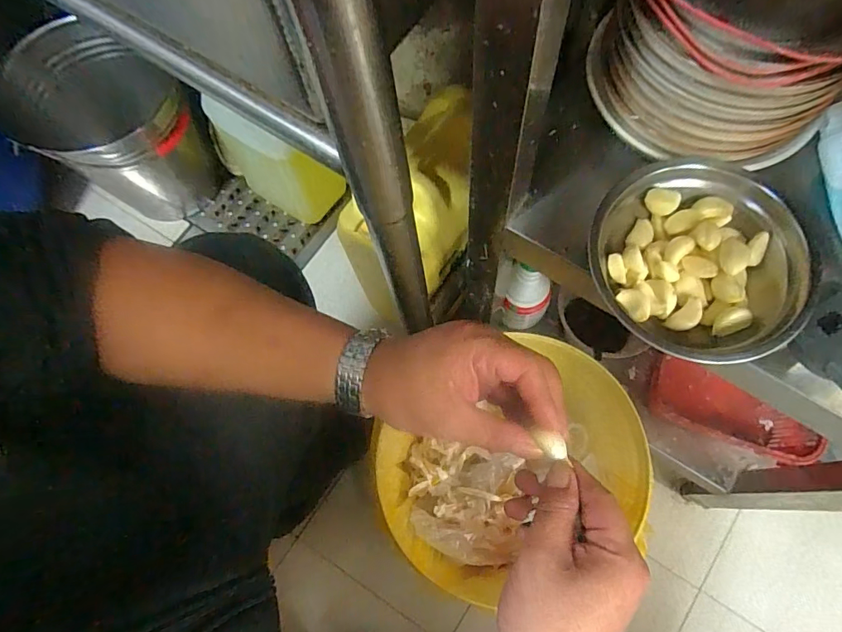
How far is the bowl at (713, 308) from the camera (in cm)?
35.6
